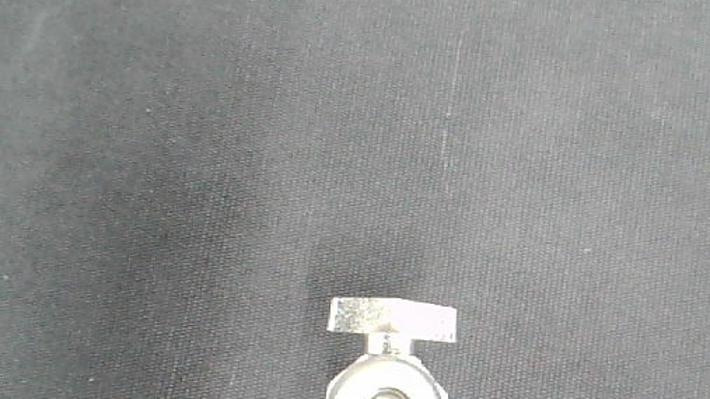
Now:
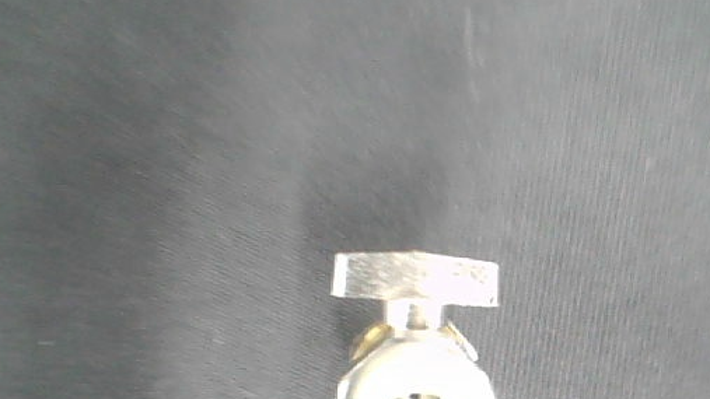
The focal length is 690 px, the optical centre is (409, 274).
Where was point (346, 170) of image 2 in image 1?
[344, 247]
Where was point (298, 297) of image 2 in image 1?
[300, 348]
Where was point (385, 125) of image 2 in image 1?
[377, 213]
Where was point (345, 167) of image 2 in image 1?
[343, 245]
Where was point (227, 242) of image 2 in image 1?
[245, 302]
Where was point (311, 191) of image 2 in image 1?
[316, 263]
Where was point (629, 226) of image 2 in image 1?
[572, 299]
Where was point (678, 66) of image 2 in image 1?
[609, 176]
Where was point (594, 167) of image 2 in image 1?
[543, 251]
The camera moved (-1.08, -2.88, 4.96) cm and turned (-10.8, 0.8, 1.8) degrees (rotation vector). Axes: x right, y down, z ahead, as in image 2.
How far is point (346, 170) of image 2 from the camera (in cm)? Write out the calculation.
In image 1: (344, 247)
Lens distortion: small
Corrected for the turn = (344, 247) rotated by (10.8, -0.8, -1.8) degrees = (330, 116)
Disparity in y = 116 - 170 = -54 px
Pixels from centre = 116 - 274 = -158 px
Depth = (focal length * move down - pixels from centre * move ahead) / disparity = (690 * (-2.88) - (-158) * 4.96) / (-54) = (-1987.2 - (-783.68)) / (-54) = -1203.52 / (-54) = 22.3 cm
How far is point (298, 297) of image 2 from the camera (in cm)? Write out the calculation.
In image 1: (300, 348)
Lens distortion: small
Corrected for the turn = (300, 348) rotated by (10.8, -0.8, -1.8) degrees = (291, 221)
Disparity in y = 221 - 297 = -76 px
Pixels from centre = 221 - 274 = -53 px
Depth = (focal length * move down - pixels from centre * move ahead) / disparity = (690 * (-2.88) - (-53) * 4.96) / (-76) = (-1987.2 - (-262.88)) / (-76) = -1724.32 / (-76) = 22.7 cm
